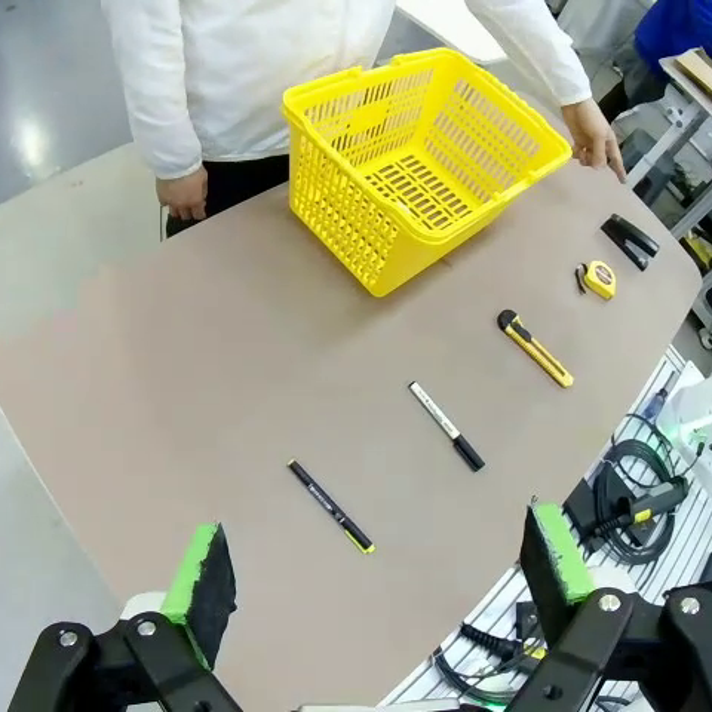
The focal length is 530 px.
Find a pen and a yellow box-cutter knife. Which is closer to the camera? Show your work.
Pen: at (356, 534), depth ~ 57.5 cm
Yellow box-cutter knife: at (508, 322), depth ~ 74.2 cm
Compare the depths: 57.5 < 74.2
Closer to the camera: pen
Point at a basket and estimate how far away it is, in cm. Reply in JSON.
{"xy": [416, 149], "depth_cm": 84.0}
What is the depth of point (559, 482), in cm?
67.8
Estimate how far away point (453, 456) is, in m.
0.652
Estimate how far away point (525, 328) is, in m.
0.762
